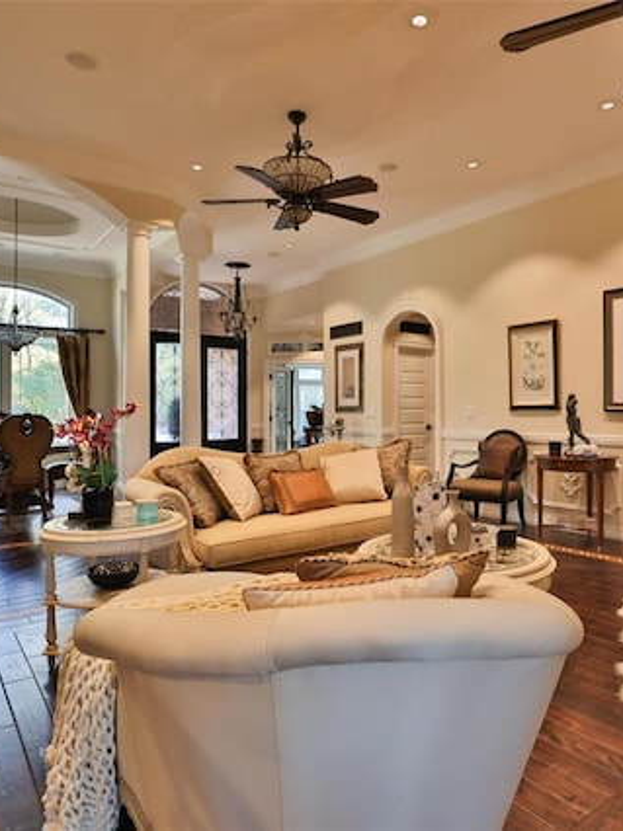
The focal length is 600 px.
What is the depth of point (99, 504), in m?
2.834
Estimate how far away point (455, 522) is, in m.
2.477
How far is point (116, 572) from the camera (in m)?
3.059
